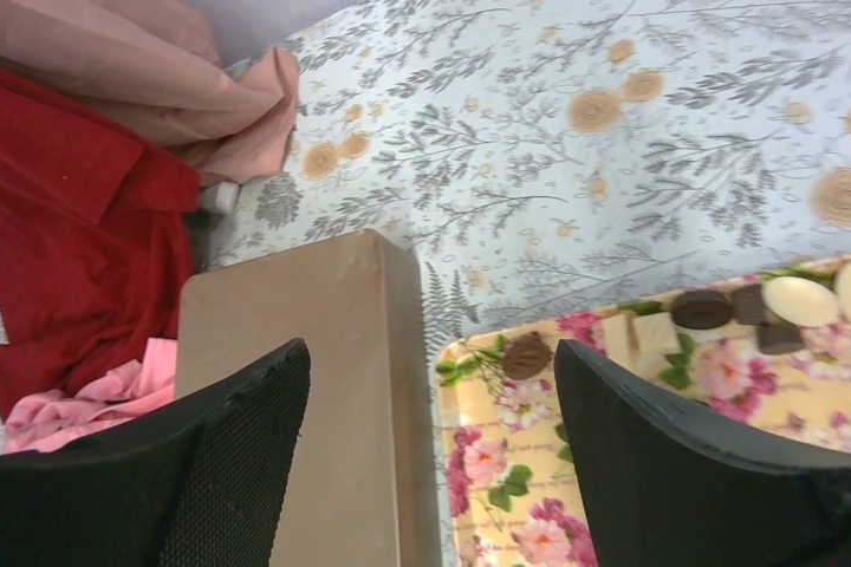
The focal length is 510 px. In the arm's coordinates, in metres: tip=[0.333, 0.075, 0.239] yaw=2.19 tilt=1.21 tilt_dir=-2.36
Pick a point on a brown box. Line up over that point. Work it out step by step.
Brown box: at (329, 292)
Going straight down, the gripper lands at: (572, 407)
Offset right in the image: about -0.157 m
Offset up in the image: about 0.084 m
Image right, in the arm's axes = (cos(yaw), sin(yaw)) = (cos(2.19), sin(2.19)) = (-0.580, 0.814)
Image up, in the arm's axes = (-sin(yaw), cos(yaw)) = (-0.814, -0.580)
Move = offset right * image right + offset up * image up = -0.157 * (-0.580, 0.814) + 0.084 * (-0.814, -0.580) = (0.023, -0.177) m
Goal = tip + move = (0.333, 0.075) + (0.023, -0.177) = (0.356, -0.102) m
Length of the move = sqrt(0.023^2 + (-0.177)^2) = 0.178 m
Lined up already (within 0.02 m)? 0.178 >= 0.02, so no
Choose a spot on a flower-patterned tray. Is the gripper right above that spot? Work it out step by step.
Flower-patterned tray: at (801, 395)
Going straight down, the gripper lands at: (572, 407)
Offset right in the image: about 0.135 m
Offset up in the image: about 0.002 m
Image right, in the arm's axes = (cos(yaw), sin(yaw)) = (cos(2.19), sin(2.19)) = (-0.580, 0.814)
Image up, in the arm's axes = (-sin(yaw), cos(yaw)) = (-0.814, -0.580)
Move = offset right * image right + offset up * image up = 0.135 * (-0.580, 0.814) + 0.002 * (-0.814, -0.580) = (-0.080, 0.109) m
Goal = tip + move = (0.333, 0.075) + (-0.080, 0.109) = (0.253, 0.184) m
Length of the move = sqrt((-0.080)^2 + 0.109^2) = 0.135 m
Lined up (within 0.02 m)? 0.135 >= 0.02, so no
